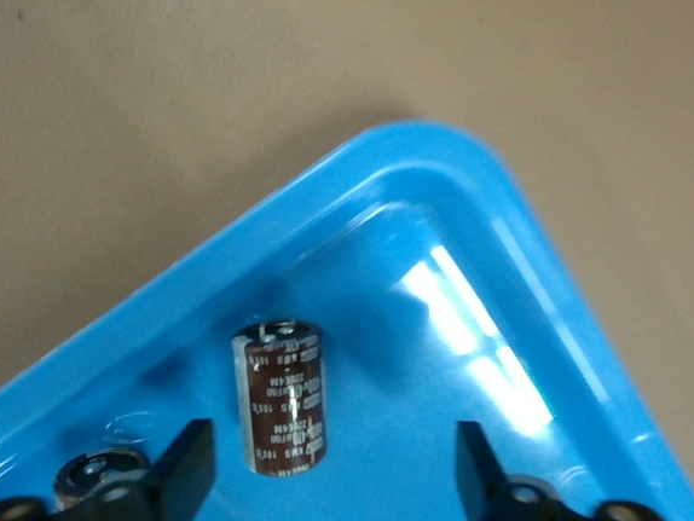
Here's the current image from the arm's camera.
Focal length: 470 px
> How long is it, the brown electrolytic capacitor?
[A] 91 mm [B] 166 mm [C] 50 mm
C
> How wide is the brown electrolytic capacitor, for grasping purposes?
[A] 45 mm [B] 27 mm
B
